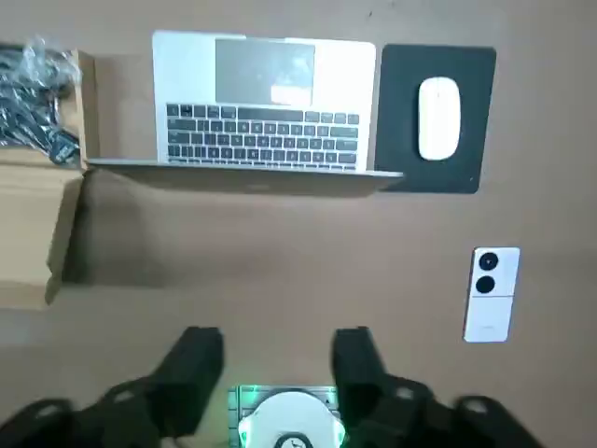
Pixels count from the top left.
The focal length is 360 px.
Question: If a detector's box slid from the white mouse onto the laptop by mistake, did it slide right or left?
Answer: left

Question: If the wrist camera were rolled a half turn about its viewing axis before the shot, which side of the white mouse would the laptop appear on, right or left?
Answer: right

